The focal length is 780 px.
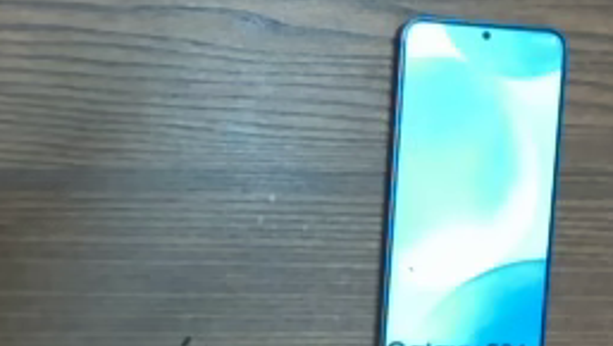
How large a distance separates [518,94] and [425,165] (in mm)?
52

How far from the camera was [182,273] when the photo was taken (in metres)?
0.326

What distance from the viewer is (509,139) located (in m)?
0.350

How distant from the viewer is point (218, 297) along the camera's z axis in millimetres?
330

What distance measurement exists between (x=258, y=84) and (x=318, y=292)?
94 millimetres

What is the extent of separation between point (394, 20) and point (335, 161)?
0.217 ft

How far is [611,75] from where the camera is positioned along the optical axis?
370 mm

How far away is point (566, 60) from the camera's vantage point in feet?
1.192

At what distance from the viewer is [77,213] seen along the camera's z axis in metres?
0.315

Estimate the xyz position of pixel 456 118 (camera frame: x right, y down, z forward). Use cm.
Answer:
(6.4, -2.3, 34.5)

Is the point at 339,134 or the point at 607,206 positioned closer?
the point at 339,134

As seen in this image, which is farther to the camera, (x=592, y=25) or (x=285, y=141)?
(x=592, y=25)

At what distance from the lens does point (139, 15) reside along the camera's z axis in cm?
32.0

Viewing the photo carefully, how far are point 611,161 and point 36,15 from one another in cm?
26.3

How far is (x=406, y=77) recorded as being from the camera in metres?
0.340

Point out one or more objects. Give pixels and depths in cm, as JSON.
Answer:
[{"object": "phone", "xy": [473, 204], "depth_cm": 34.8}]

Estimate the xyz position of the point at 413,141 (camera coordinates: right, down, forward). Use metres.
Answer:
(0.045, -0.013, 0.341)

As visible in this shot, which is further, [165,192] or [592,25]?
[592,25]
